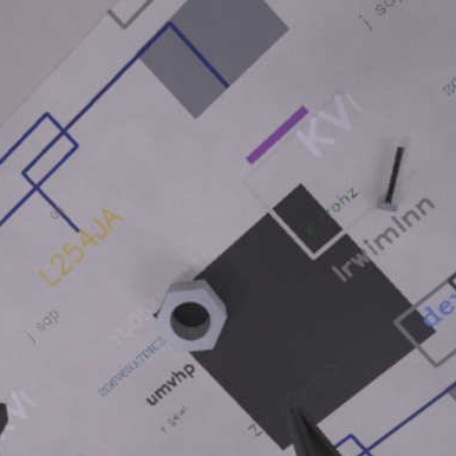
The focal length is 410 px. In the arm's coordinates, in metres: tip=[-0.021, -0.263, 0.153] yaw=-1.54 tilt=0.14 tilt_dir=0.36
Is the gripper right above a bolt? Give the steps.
Bolt: at (392, 182)
Where the gripper would land: (172, 297)
Gap right in the picture ≈ 0.109 m
Gap up in the picture ≈ 0.058 m
Picture right, in the arm's axes = (cos(yaw), sin(yaw)) = (cos(-1.54), sin(-1.54)) = (0.031, -1.000)
Picture up, in the arm's axes = (-sin(yaw), cos(yaw)) = (1.000, 0.031)
Move = gap right * picture right + gap up * picture up = 0.109 * (0.031, -1.000) + 0.058 * (1.000, 0.031) = (0.061, -0.107) m
New position = tip + move = (-0.021, -0.263) + (0.061, -0.107) = (0.040, -0.370) m
Length of the move = sqrt(0.061^2 + (-0.107)^2) = 0.123 m
Lined up (within 0.02 m)? 0.123 >= 0.02, so no
